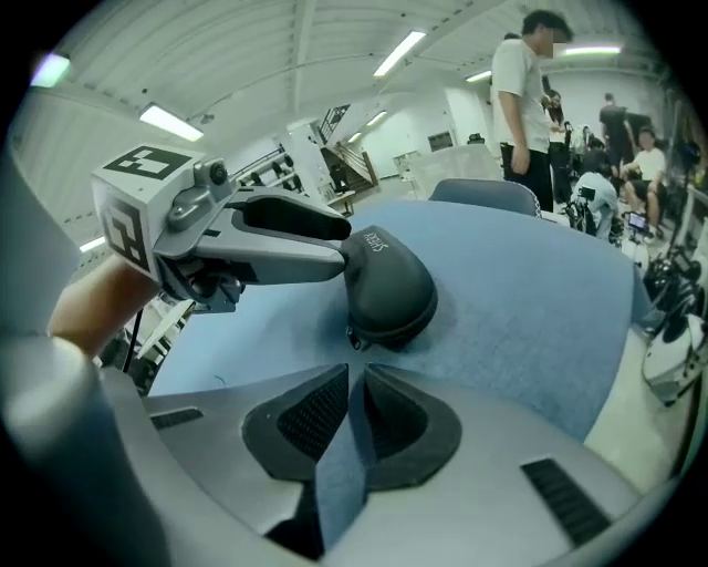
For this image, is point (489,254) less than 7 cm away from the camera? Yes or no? No
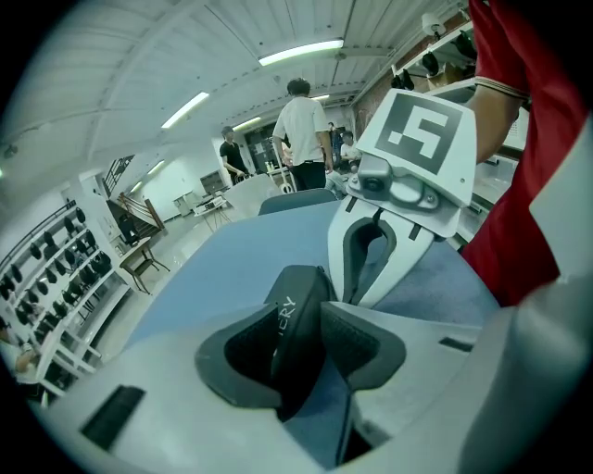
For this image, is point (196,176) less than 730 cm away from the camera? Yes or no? Yes
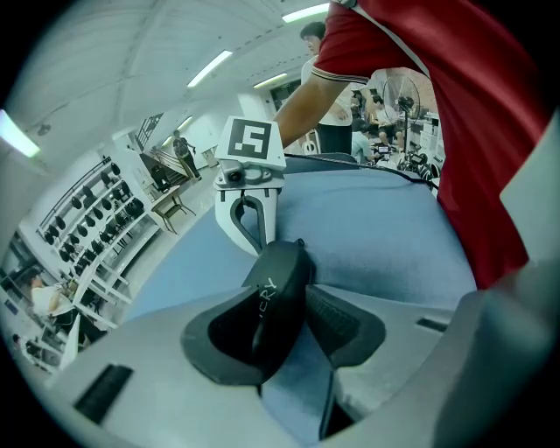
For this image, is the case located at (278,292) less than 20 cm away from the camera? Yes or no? Yes
